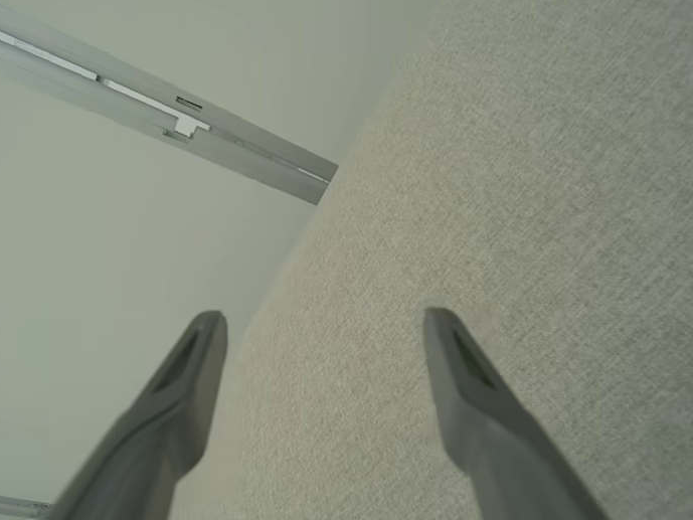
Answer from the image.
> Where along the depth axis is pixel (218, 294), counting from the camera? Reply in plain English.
Measured from the camera, pixel (218, 294) is 0.847 metres away.
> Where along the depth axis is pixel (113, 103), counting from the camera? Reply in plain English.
Measured from the camera, pixel (113, 103) is 0.653 metres away.
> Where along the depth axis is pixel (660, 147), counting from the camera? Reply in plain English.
Measured from the camera, pixel (660, 147) is 0.169 metres away.
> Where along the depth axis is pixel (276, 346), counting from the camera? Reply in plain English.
Measured from the camera, pixel (276, 346) is 0.393 metres away.
